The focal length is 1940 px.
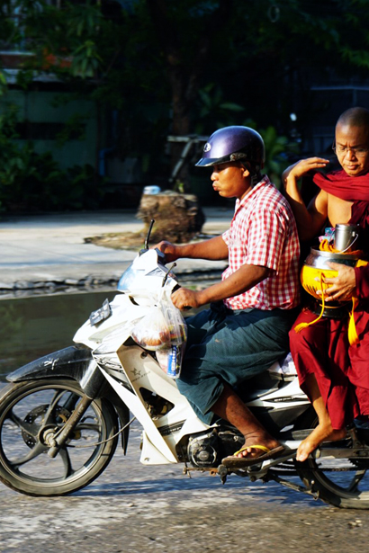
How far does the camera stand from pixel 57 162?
39377 millimetres

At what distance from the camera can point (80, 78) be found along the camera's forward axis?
1569 inches

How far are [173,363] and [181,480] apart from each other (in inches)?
61.8

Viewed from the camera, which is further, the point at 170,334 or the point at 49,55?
the point at 49,55

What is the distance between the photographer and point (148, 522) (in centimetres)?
831

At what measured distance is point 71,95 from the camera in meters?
39.9

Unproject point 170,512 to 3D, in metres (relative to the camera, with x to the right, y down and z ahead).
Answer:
(-0.06, 1.04, 8.59)

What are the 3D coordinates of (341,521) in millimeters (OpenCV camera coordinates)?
(686, 1074, 8490)

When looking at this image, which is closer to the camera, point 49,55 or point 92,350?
point 92,350

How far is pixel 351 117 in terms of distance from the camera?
8098 millimetres

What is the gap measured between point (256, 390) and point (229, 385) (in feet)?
0.70

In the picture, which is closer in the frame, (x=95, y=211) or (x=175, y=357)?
(x=175, y=357)

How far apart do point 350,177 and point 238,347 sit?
0.88 metres

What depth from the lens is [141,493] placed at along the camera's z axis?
9.07 m

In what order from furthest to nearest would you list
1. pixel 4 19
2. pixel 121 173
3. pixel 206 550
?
pixel 121 173 → pixel 4 19 → pixel 206 550

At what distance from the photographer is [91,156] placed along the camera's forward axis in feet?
134

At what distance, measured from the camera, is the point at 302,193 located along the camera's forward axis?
8.59m

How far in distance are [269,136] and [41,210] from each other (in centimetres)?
537

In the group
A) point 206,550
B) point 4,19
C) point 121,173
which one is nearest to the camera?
point 206,550

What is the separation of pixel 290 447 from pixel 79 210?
100 feet

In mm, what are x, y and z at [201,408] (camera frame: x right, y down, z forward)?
(70, 554, 8138)

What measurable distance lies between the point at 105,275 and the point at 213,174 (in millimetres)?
14276

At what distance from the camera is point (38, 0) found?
111 ft
